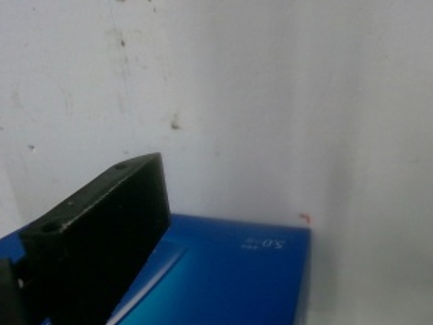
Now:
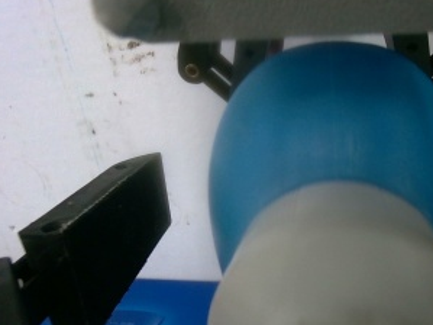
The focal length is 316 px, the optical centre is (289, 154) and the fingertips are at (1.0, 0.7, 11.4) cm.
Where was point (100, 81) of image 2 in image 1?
out of view
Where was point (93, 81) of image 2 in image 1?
out of view
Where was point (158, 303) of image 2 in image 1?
[181, 236]
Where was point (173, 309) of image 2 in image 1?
[196, 242]
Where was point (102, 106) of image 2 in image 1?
[134, 13]
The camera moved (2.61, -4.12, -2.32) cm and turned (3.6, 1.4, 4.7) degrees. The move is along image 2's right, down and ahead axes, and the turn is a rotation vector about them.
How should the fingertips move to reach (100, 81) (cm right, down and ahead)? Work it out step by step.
Match in image 1: out of view, so can't triangulate
Depth ≈ 26.0 cm
Right of the camera ≈ -15.8 cm
Down from the camera ≈ -6.0 cm
Offset = (right, down, depth) - fingertips = (-15.8, -6.0, 26.0) - (1.0, 0.7, 11.4) = (-16.8, -6.7, 14.6) cm
Between the fingers? no
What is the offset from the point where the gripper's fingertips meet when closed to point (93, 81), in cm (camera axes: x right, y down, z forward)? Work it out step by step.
Match in image 1: out of view, so can't triangulate
Depth ≈ 26.1 cm
Right of the camera ≈ -16.4 cm
Down from the camera ≈ -6.0 cm
Offset = (right, down, depth) - fingertips = (-16.4, -6.0, 26.1) - (1.0, 0.7, 11.4) = (-17.4, -6.7, 14.7) cm
Between the fingers? no
